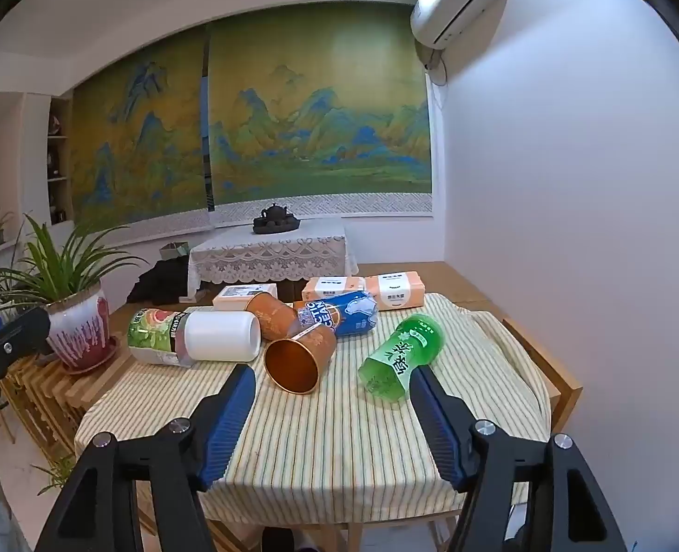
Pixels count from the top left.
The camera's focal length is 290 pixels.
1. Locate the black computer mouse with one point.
not found
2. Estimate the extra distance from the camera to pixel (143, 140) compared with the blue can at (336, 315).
about 117.2 cm
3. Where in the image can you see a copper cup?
(299, 360)
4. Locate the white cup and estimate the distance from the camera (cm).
(223, 336), 35.7 cm
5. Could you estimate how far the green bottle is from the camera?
about 29.3 cm
